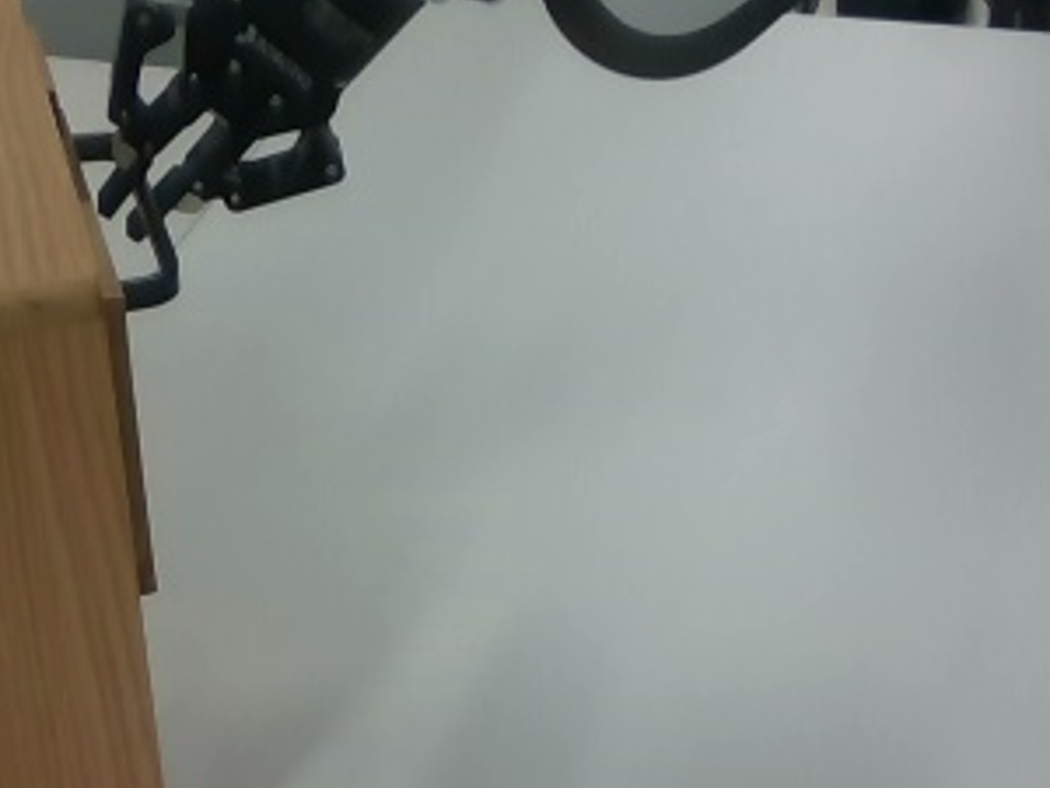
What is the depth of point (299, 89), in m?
0.973
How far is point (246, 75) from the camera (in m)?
0.967
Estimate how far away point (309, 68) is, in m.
0.939
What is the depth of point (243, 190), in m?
1.003
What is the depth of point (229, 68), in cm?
95.6
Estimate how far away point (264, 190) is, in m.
1.003
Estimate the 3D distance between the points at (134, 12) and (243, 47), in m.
0.051
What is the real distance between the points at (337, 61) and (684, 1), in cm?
18.9
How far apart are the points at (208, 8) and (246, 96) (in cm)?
4.5
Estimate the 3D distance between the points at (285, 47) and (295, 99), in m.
0.046
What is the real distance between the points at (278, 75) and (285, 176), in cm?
5.1
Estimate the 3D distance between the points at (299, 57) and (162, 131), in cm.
8.1
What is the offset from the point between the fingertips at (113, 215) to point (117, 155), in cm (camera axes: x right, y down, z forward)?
0.3, -2.4, -2.4
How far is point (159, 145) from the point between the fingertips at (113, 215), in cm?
5.1
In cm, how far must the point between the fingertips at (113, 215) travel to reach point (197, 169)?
5.2
